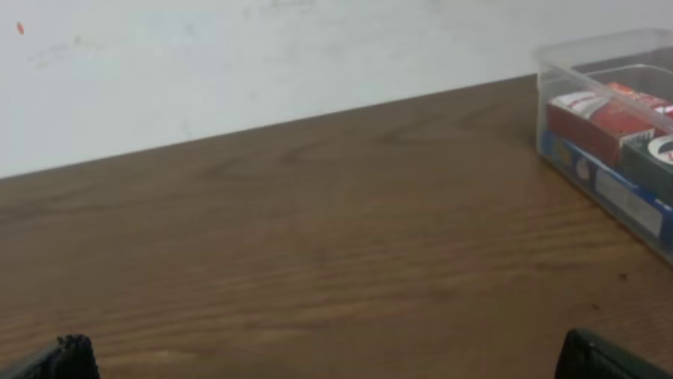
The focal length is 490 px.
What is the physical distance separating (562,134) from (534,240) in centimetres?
11.6

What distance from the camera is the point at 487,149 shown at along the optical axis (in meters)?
0.503

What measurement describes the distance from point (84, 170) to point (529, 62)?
58.0cm

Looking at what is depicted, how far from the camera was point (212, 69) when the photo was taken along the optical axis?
0.565 meters

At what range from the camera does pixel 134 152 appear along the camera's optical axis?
59.5cm

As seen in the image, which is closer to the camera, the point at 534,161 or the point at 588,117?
the point at 588,117

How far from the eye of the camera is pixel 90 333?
341 mm

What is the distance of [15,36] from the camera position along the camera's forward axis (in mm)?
504

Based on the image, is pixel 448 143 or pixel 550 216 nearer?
pixel 550 216

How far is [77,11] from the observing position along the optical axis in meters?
0.504

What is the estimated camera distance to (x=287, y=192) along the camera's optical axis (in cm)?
47.4

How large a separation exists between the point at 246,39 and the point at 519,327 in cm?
42.0

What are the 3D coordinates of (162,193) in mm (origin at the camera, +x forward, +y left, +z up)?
(499, 181, -4)

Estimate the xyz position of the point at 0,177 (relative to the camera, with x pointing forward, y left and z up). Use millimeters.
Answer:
(578, 414, 15)

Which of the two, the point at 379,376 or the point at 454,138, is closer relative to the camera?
the point at 379,376

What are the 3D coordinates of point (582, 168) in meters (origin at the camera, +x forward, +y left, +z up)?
(0.413, -0.205, 0.018)

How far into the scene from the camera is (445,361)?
0.292 meters

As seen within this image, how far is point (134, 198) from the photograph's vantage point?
1.639ft

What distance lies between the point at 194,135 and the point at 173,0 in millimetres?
161

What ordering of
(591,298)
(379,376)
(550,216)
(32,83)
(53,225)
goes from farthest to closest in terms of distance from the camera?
1. (32,83)
2. (53,225)
3. (550,216)
4. (591,298)
5. (379,376)

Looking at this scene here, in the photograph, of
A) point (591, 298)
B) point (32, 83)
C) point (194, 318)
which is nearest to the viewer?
point (591, 298)

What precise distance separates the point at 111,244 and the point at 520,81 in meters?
0.528

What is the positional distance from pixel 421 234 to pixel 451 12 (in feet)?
1.065
